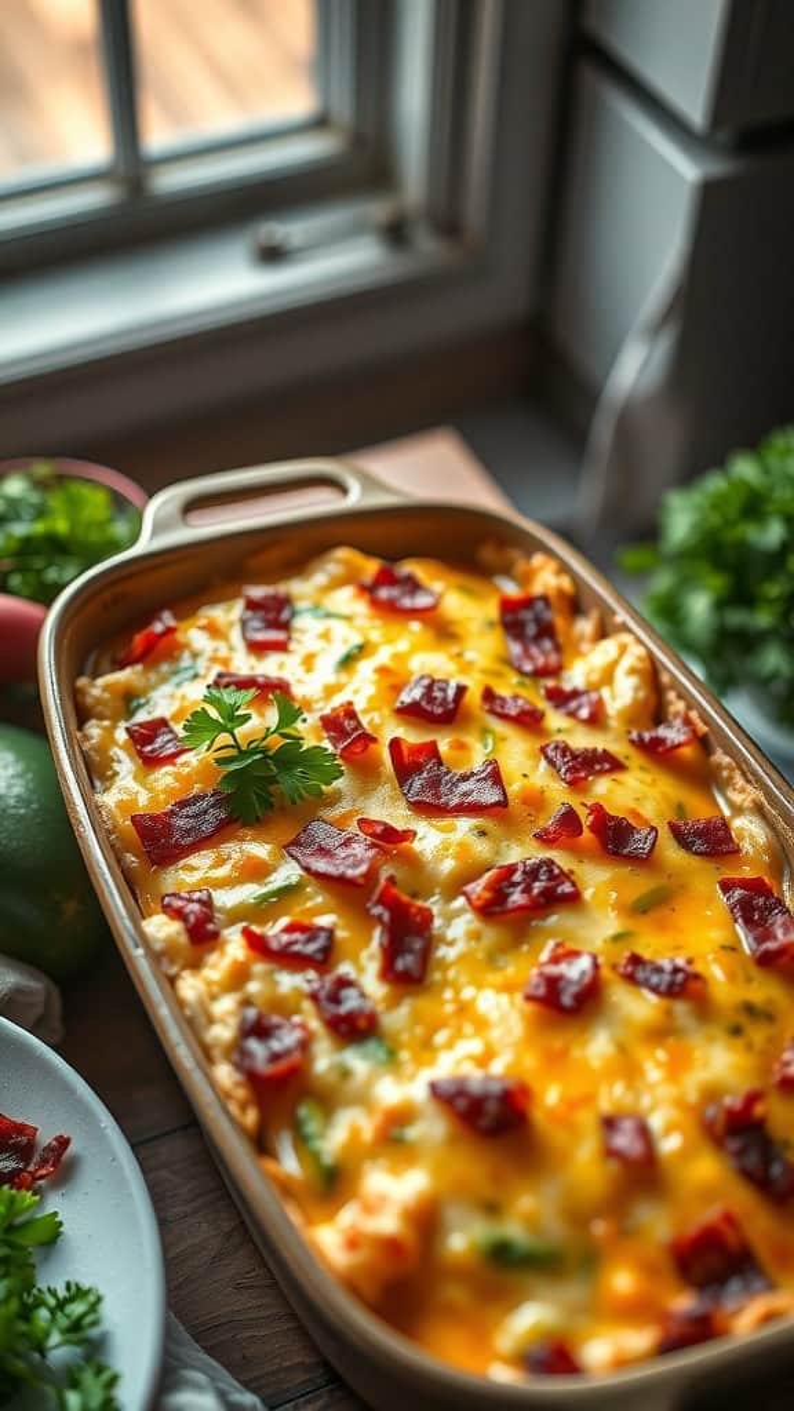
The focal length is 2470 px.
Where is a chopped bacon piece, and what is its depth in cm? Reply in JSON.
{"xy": [521, 888], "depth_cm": 80.1}
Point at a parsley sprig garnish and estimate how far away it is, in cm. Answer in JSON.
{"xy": [259, 753], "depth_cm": 83.0}
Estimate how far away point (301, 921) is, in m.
0.800
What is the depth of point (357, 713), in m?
0.864
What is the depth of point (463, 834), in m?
0.821
